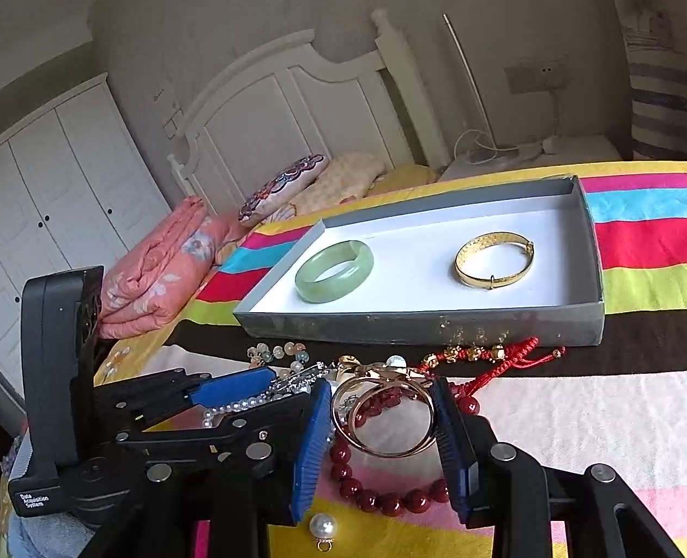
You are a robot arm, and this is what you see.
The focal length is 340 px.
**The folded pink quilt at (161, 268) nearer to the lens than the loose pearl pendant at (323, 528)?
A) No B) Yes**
A

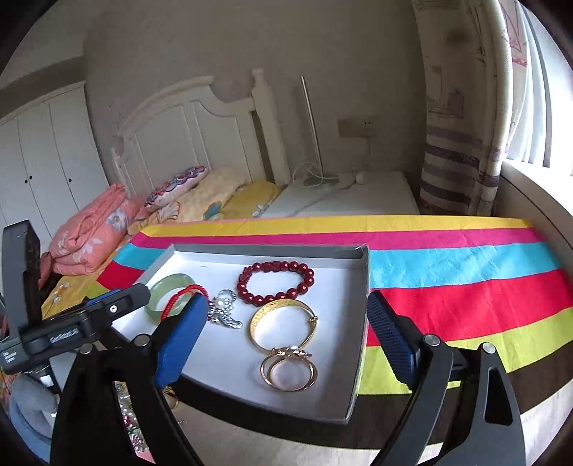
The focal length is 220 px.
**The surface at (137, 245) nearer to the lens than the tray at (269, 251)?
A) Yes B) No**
B

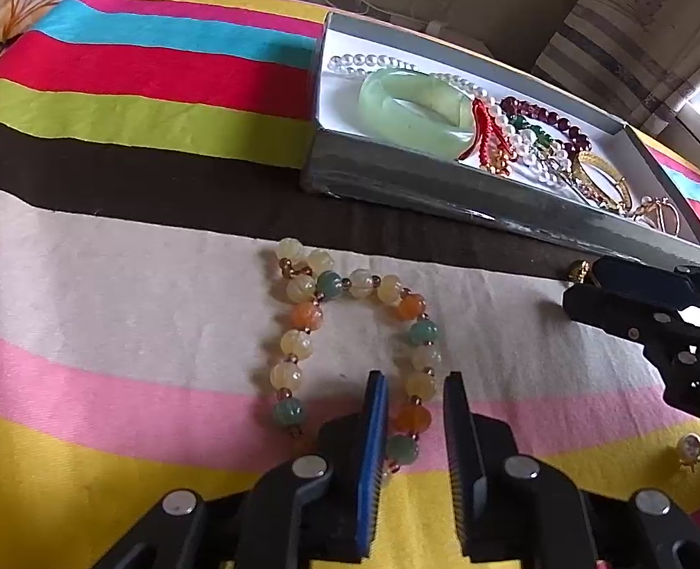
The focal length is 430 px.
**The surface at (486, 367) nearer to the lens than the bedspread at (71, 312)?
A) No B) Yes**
A

